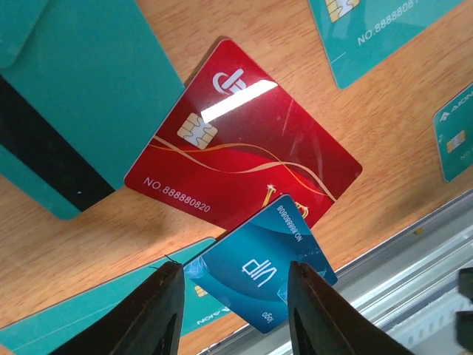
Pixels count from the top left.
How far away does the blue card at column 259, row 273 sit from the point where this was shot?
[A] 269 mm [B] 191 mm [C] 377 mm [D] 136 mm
[D] 136 mm
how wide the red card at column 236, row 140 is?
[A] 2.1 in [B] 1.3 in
[A] 2.1 in
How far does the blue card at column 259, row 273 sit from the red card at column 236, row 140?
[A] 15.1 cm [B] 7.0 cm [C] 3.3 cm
[B] 7.0 cm
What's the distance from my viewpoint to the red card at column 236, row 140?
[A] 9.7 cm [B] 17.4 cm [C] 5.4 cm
[A] 9.7 cm
